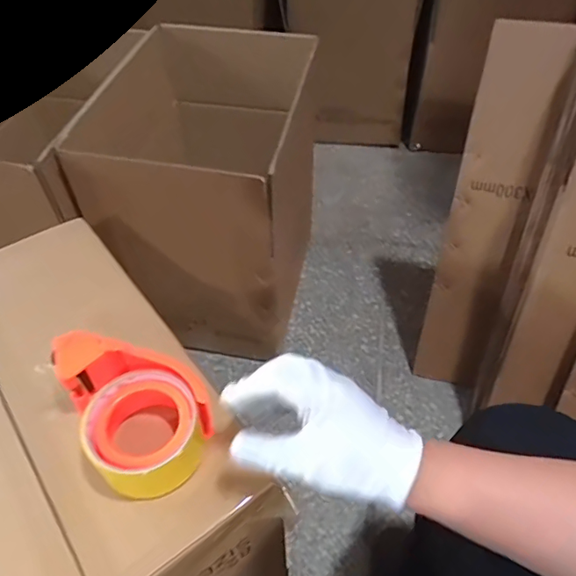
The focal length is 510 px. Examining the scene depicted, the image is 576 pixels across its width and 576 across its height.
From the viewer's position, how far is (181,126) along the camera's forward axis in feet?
3.435

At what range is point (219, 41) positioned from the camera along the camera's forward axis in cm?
95.2

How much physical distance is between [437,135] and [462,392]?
2.352 ft

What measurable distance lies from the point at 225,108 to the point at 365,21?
1.493ft

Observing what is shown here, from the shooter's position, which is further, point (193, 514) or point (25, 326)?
point (25, 326)

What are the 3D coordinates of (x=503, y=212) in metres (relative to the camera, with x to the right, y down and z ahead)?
(0.330, -0.116, 0.776)

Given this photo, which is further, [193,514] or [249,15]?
[249,15]

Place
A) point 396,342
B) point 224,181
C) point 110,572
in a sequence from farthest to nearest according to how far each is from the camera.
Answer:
point 396,342 > point 224,181 > point 110,572

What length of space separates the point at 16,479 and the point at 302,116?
0.839 meters

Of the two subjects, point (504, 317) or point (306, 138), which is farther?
point (306, 138)

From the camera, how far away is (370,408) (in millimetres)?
370

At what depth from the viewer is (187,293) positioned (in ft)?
2.934

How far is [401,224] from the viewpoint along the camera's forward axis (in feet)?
4.029

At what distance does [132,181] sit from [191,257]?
15.1 centimetres

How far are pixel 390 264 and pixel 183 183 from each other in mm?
620

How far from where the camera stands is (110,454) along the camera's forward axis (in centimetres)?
37.3

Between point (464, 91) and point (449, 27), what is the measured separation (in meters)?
0.147

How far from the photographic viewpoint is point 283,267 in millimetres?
1088

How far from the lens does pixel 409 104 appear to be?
4.306 ft

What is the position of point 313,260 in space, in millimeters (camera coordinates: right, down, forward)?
(59, -63, 1158)

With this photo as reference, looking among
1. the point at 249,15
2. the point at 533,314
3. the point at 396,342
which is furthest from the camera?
the point at 249,15

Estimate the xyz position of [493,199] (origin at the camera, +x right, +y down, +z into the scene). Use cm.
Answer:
(31.5, -13.6, 78.0)

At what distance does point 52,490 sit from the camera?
0.392 metres
